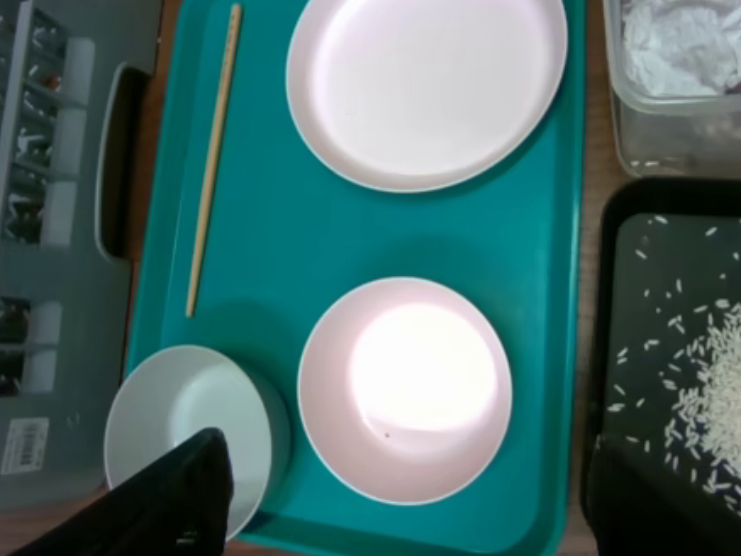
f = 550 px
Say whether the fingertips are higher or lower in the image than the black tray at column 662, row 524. Higher.
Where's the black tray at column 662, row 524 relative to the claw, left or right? Right.
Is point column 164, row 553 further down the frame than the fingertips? Yes.
